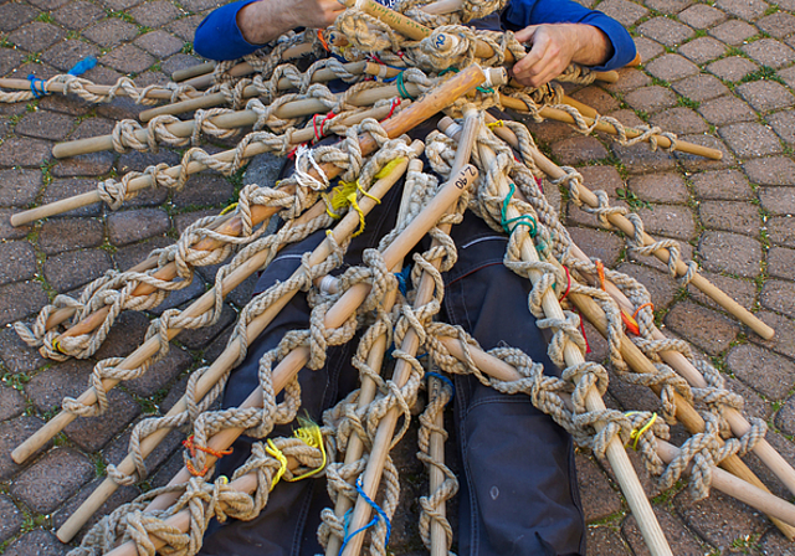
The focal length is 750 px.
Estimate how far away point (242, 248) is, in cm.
106.0
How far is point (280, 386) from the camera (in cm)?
89.8
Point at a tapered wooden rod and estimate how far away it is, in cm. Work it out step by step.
Pixel: (218, 369)
Opposite edges: (61, 540), (419, 142)
Apparent size = sqrt((419 - 61)**2 + (540 - 142)**2) = 535 px
Physical size ~ 68.0 cm
Distance = focal length * physical size / apparent size = 750 * 68.0 / 535 = 95.3 cm
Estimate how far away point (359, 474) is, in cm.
88.5
